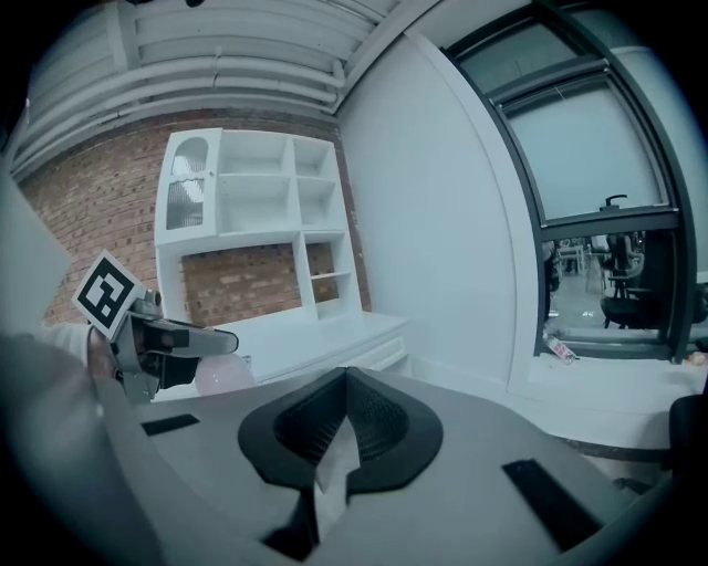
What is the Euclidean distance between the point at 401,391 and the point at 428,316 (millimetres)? Around 994 millimetres.
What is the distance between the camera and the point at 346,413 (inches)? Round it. Roughly 4 inches from the viewpoint.
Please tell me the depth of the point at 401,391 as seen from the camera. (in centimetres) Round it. Approximately 7 centimetres.
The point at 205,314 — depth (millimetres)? 798 millimetres, roughly.
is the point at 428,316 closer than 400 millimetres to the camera no
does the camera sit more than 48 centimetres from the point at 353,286 yes
